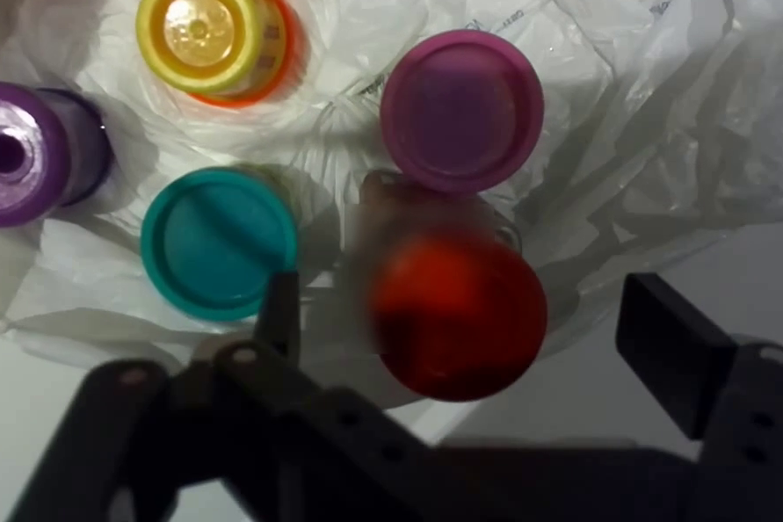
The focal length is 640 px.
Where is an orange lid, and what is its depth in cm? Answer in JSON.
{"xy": [458, 299], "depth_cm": 15.6}
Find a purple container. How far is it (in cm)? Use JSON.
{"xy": [12, 142], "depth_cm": 19.5}
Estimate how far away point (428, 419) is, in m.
0.29
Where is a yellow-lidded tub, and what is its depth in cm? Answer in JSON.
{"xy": [216, 22], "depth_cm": 19.3}
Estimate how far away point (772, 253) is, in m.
0.27
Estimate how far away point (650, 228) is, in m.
0.20
